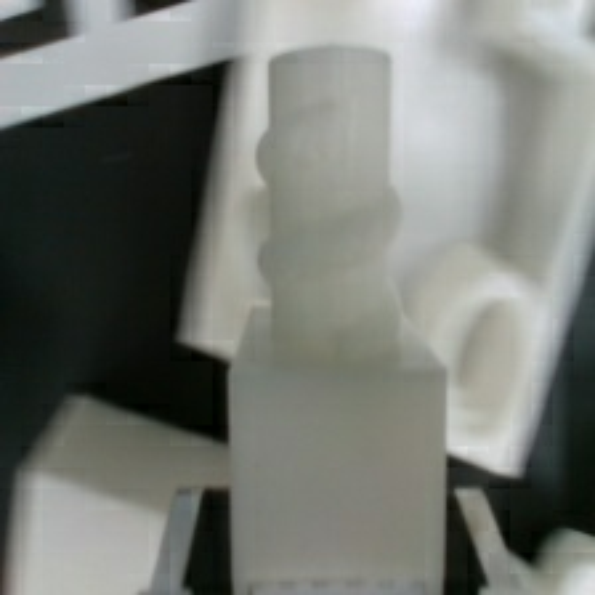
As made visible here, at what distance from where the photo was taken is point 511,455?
0.417 ft

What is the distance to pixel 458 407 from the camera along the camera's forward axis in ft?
0.438

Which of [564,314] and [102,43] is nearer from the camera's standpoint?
[102,43]

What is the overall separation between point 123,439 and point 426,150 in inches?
4.51

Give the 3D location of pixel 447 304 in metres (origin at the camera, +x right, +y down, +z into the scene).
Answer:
(0.048, 0.002, 0.137)

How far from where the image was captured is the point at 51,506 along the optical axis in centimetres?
12.6

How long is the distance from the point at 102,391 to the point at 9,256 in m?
0.037

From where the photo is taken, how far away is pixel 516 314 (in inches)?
5.11

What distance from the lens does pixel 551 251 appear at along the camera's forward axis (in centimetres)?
13.0

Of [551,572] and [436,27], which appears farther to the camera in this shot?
[551,572]

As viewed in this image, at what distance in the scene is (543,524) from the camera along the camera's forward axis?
17.0cm

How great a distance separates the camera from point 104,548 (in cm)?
12.9

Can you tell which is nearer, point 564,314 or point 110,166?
point 110,166

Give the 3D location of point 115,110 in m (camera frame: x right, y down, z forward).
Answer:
(-0.058, -0.032, 0.131)

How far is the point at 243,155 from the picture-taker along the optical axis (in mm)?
128

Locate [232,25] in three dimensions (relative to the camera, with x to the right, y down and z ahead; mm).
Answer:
(-21, -46, 129)

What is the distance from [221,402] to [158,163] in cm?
5.0

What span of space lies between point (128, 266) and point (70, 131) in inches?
1.13

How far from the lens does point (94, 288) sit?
0.139 metres

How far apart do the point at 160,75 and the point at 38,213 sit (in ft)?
0.153

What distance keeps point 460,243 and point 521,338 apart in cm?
2.7
